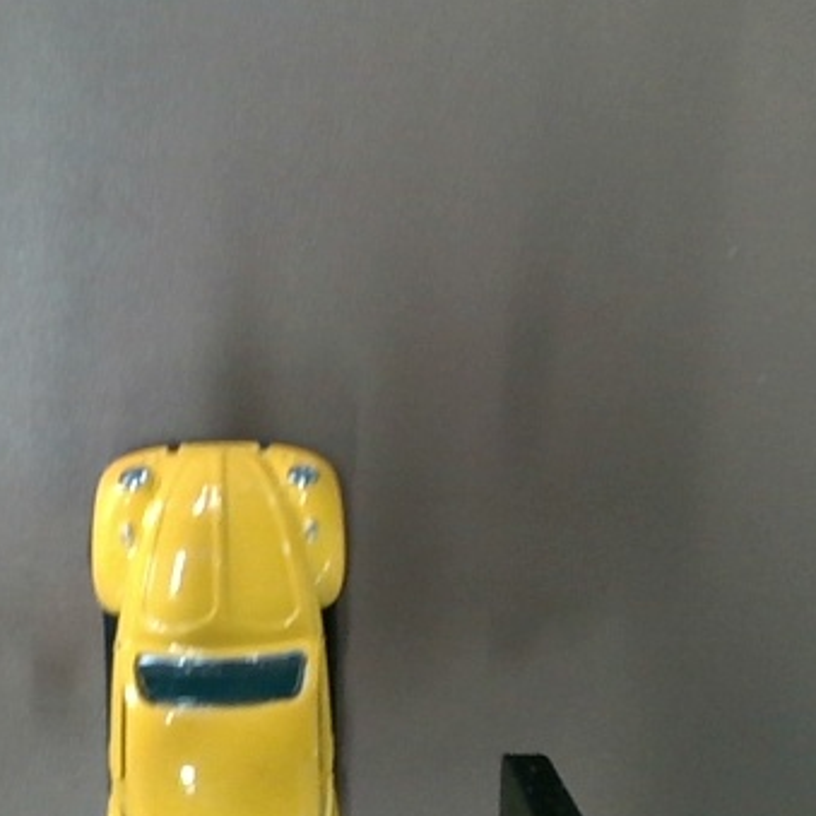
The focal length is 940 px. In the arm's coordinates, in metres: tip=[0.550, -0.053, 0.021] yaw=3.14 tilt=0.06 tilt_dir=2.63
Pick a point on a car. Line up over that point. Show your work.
Car: pixel (222, 699)
Spot straight below the gripper: (228, 772)
Offset right in the image: about -0.001 m
Offset up in the image: about 0.014 m
Image right, in the arm's axes = (cos(yaw), sin(yaw)) = (cos(3.14), sin(3.14)) = (-1.000, 0.002)
Image up, in the arm's axes = (-sin(yaw), cos(yaw)) = (-0.002, -1.000)
Move = offset right * image right + offset up * image up = -0.001 * (-1.000, 0.002) + 0.014 * (-0.002, -1.000) = (0.001, -0.014) m
Target = tip + move = (0.550, -0.053) + (0.001, -0.014) = (0.551, -0.067) m
Length of the move = sqrt(0.001^2 + (-0.014)^2) = 0.014 m
Lined up already (within 0.02 m)? 0.014 < 0.02, so yes
